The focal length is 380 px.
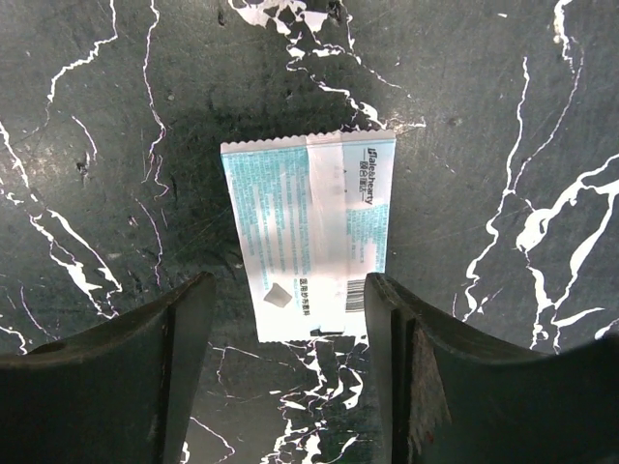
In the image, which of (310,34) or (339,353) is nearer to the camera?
(310,34)

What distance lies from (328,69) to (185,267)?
3.85 inches

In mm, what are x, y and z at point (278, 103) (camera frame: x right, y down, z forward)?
(-11, -44, 126)

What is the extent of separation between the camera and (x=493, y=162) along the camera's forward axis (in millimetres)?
140

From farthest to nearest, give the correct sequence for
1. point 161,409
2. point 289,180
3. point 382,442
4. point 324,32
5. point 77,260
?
1. point 382,442
2. point 77,260
3. point 289,180
4. point 324,32
5. point 161,409

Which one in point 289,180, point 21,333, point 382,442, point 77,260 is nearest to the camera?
point 289,180

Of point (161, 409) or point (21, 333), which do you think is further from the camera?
point (21, 333)

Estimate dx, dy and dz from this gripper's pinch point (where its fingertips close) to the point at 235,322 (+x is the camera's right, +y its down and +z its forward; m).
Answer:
(-0.027, 0.024, 0.031)

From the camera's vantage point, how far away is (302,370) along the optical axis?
201 millimetres

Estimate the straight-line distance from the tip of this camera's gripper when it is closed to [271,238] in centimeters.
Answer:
1.7

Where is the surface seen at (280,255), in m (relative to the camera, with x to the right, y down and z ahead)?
(-0.012, 0.008, 0.156)

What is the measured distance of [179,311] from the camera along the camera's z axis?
102mm

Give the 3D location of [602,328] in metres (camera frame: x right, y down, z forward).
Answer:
(0.149, 0.047, 0.192)

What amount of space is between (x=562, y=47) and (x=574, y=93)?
0.055 ft

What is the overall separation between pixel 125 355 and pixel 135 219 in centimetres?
8.8

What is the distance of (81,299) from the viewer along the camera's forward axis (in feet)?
0.556

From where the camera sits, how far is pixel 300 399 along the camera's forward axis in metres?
0.216

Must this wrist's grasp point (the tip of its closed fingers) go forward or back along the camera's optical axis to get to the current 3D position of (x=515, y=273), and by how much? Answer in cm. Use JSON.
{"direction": "forward", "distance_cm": 2.0}

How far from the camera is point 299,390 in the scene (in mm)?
211

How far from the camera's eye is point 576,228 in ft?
0.516

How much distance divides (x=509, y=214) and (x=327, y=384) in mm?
128

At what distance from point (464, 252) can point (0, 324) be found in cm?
21.4

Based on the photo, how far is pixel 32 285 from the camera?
6.46 inches

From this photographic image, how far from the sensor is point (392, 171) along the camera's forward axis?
14.0 centimetres

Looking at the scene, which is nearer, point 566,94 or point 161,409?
point 161,409

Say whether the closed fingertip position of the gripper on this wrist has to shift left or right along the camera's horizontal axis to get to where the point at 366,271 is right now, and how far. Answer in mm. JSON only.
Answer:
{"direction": "right", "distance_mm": 32}

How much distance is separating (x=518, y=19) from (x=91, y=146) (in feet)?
0.475
